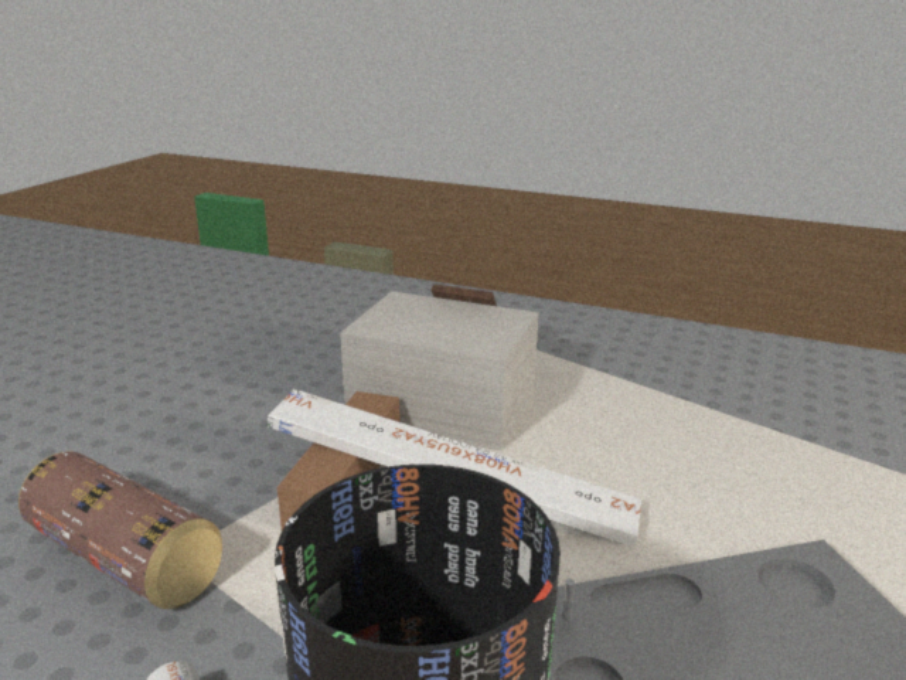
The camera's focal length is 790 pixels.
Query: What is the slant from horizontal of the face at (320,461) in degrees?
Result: 0
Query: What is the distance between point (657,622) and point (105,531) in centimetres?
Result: 31.4
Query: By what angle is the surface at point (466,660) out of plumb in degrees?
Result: 0
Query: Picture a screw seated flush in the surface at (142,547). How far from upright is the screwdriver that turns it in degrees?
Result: 43
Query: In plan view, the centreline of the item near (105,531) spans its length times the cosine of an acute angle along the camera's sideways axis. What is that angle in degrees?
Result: 34
